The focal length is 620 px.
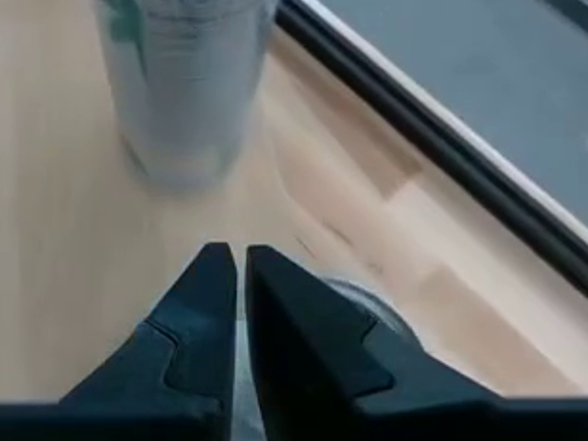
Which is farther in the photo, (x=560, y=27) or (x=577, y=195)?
(x=560, y=27)

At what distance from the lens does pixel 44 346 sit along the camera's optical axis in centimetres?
24.7

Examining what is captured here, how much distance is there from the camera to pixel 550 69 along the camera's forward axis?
1575mm

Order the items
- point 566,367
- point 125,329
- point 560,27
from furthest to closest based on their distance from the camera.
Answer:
point 560,27 > point 566,367 > point 125,329

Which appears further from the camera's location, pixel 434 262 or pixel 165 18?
pixel 434 262

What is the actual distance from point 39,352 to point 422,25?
1488 millimetres

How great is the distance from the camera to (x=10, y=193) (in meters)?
0.264

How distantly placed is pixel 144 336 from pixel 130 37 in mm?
118

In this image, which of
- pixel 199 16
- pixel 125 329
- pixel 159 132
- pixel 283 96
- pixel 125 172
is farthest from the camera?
pixel 283 96

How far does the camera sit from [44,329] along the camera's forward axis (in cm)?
24.9

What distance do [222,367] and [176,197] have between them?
216 millimetres

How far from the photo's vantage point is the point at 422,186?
18.22 inches

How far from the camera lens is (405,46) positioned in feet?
5.045

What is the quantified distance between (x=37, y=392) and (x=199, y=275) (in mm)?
185

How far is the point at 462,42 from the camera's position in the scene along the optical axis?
1567 mm

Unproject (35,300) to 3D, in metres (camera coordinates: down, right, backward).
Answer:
(0.034, -0.109, -0.252)

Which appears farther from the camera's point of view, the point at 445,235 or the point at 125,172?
the point at 445,235

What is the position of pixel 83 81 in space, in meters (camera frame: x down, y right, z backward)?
(-0.068, -0.103, -0.289)

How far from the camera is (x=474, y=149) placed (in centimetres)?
46.5

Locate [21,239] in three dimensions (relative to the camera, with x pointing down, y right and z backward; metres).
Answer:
(0.009, -0.119, -0.259)

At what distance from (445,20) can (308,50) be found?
3.983 feet

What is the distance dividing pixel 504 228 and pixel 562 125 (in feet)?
3.873

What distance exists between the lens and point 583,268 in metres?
0.451
